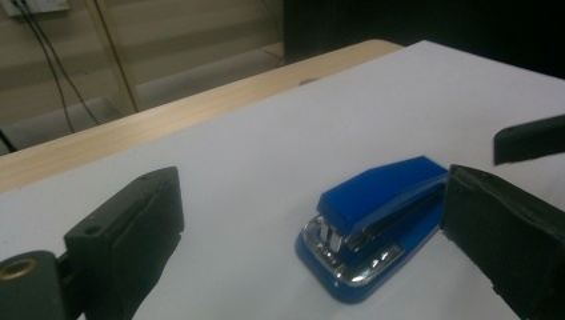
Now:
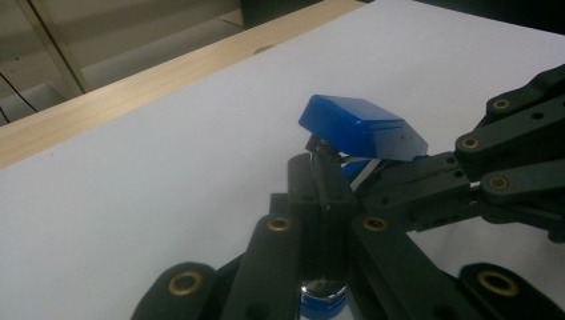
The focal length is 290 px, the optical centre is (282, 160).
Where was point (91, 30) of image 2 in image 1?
[149, 52]
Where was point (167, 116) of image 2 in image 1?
[226, 131]
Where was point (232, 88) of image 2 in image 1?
[281, 112]
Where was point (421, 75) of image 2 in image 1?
[452, 114]
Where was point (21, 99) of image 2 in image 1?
[84, 107]
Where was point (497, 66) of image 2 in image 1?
[526, 111]
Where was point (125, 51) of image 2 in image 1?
[176, 72]
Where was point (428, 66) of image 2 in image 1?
[459, 106]
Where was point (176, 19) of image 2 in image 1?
[224, 47]
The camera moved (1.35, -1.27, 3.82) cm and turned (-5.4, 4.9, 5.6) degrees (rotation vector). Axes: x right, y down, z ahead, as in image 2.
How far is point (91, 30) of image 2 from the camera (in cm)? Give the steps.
In image 1: (149, 52)
Lens distortion: small
Corrected for the turn = (149, 52) rotated by (5.4, -4.9, -5.6) degrees = (99, 30)
Disparity in x = 99 - 91 = 8 px, too small to triangulate
Depth by eye ~ 113.8 cm
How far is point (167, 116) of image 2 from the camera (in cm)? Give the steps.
In image 1: (226, 131)
Lens distortion: small
Corrected for the turn = (226, 131) rotated by (5.4, -4.9, -5.6) degrees = (195, 109)
Disparity in x = 195 - 167 = 28 px
Pixels from centre = 195 - 282 = -87 px
Depth = (focal length * move right - pixels from centre * move ahead) / disparity = (290 * 1.35 - (-87) * 3.82) / 28 = (391.5 - (-332.34)) / 28 = 723.84 / 28 = 25.9 cm
